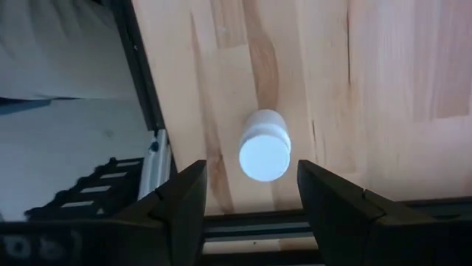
* **the bottle @ (265, 145) left-right relation to gripper:** right
* **gripper advance needed to reach the bottle @ (265, 145) (cm):** 5.3
